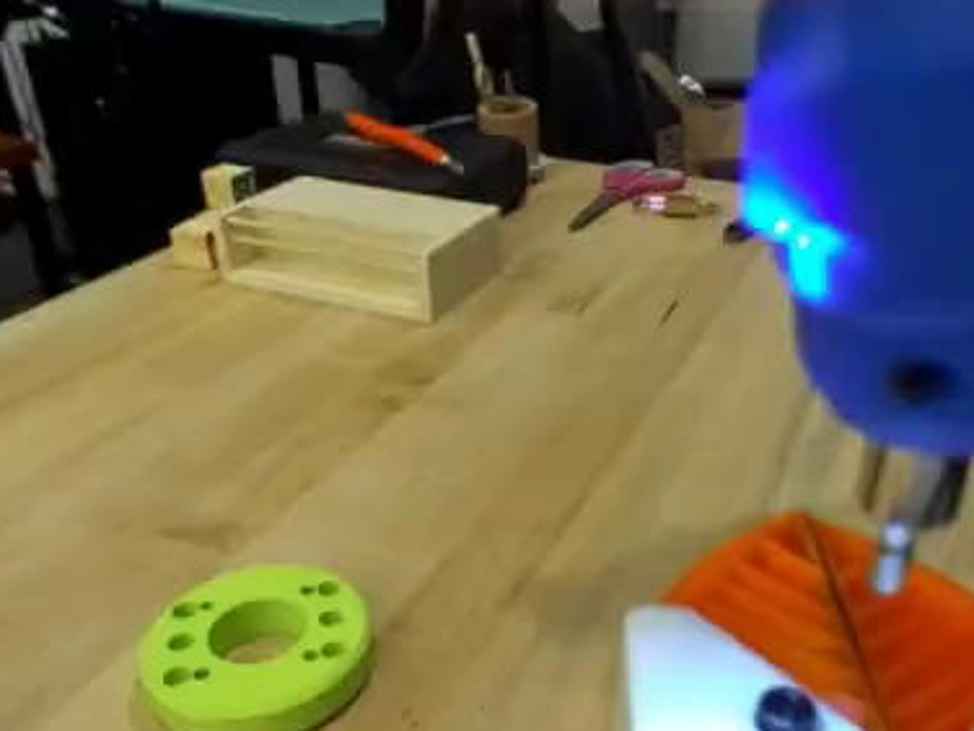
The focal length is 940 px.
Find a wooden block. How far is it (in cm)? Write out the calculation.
Location: (376, 250)
Edges: (222, 224), (498, 270)
Size in pixels = √((498 - 222)² + (270 - 224)²) = 280 px
Actual size ≈ 21.0 cm
Distance = focal length × actual size / size in pixels = 940 × 21.0 / 280 = 70.5 cm
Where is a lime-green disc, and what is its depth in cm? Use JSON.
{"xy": [257, 649], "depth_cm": 39.2}
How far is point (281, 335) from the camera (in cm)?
65.0
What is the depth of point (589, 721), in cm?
36.7
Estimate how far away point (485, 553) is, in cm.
45.4
